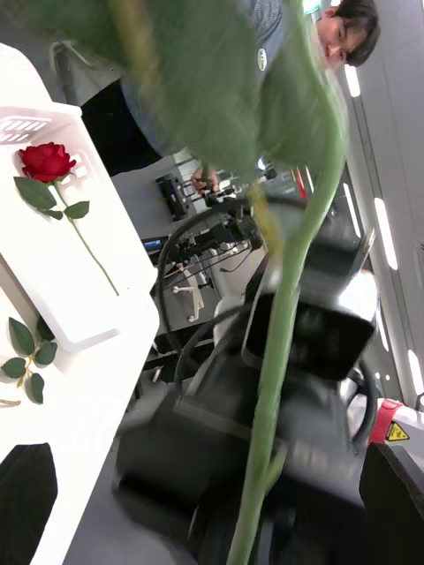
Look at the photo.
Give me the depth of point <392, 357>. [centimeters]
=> It's about 495.2 cm away.
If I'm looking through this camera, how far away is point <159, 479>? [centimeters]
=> It's 13.1 cm away.
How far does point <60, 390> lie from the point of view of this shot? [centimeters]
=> The depth is 53.4 cm.
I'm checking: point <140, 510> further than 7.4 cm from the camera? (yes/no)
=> Yes
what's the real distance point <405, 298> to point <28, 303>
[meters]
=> They're about 4.956 m apart.
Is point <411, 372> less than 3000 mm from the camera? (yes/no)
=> No
